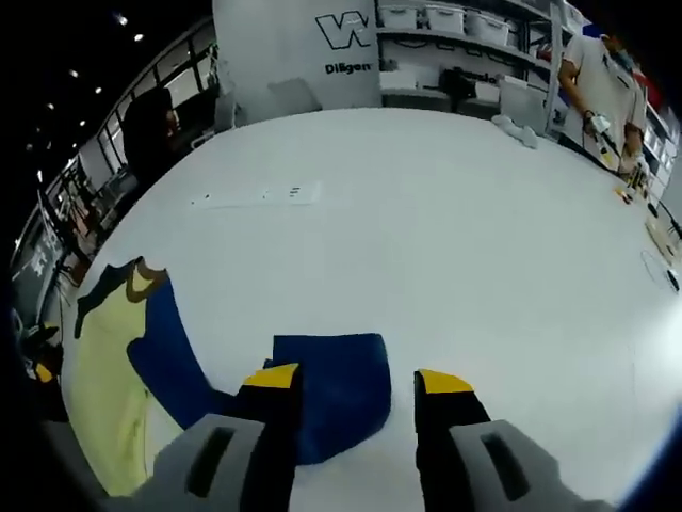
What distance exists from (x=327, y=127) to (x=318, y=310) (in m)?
0.534

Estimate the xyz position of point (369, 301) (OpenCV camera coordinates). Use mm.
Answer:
(13, 29, 186)

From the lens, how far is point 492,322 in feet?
0.521

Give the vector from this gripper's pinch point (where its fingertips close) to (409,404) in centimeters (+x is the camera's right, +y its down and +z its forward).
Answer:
(2.8, 3.9, 0.2)

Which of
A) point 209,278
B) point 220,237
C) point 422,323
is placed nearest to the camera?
point 422,323

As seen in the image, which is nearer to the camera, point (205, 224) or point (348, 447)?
point (348, 447)

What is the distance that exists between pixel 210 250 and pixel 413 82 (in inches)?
71.89

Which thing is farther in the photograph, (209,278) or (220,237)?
(220,237)

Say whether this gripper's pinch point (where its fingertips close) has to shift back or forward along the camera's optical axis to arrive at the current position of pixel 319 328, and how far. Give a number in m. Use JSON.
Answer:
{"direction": "forward", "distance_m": 0.047}

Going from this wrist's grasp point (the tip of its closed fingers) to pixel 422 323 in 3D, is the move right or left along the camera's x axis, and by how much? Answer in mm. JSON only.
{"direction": "right", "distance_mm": 44}

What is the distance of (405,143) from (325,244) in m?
0.314

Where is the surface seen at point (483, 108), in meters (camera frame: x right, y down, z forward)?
(1.011, -1.236, 1.199)

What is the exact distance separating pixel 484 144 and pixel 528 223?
0.977 ft

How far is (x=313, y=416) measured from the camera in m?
0.121

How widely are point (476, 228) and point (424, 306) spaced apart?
0.125 metres

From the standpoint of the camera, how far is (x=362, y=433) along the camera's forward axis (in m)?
0.116

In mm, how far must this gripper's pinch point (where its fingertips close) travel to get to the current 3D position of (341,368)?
30

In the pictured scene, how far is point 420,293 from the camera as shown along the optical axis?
0.186 metres

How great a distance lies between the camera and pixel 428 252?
0.213m

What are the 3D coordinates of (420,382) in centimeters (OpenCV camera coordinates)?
(3.1, 5.3, 9.0)

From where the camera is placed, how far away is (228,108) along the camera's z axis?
134.3 cm

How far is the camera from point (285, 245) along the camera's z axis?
238mm

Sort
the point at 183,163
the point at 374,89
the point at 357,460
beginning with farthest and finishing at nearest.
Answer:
the point at 374,89, the point at 183,163, the point at 357,460

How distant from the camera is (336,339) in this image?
166mm

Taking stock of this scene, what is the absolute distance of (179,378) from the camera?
0.141 metres

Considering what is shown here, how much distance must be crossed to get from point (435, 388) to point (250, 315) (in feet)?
0.543
